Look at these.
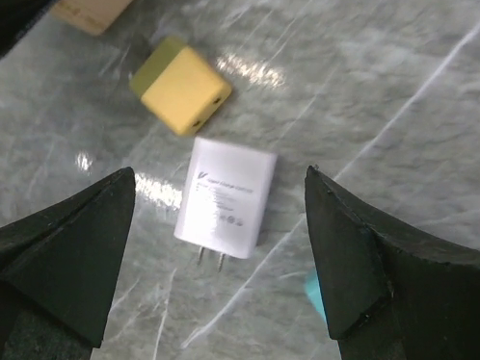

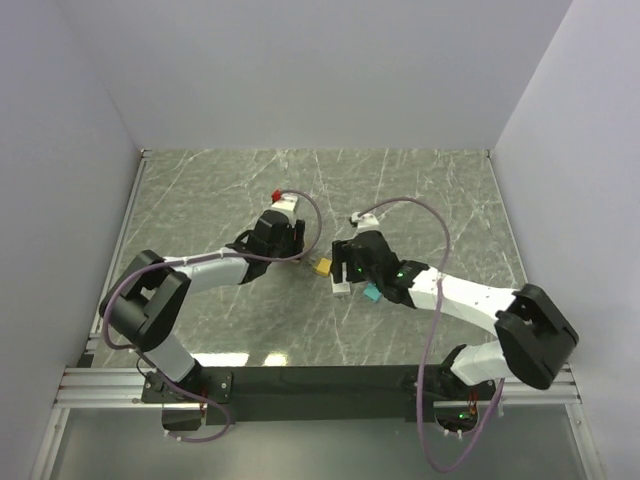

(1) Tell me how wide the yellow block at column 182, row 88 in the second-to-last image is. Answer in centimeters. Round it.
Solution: Around 5cm.
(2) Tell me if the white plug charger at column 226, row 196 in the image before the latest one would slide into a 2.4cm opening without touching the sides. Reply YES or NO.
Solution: NO.
